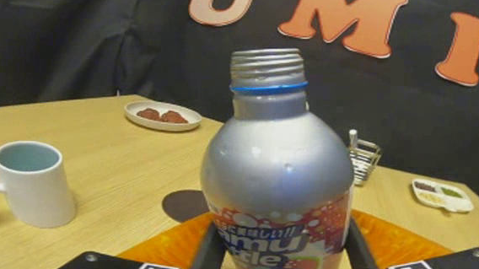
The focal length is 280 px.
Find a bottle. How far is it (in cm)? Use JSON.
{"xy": [276, 182], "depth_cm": 9.2}
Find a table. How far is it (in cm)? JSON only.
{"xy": [108, 166], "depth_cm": 40.1}
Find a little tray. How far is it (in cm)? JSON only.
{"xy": [441, 196], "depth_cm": 60.5}
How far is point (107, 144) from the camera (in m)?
0.476
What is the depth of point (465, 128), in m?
0.742
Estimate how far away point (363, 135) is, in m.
0.838
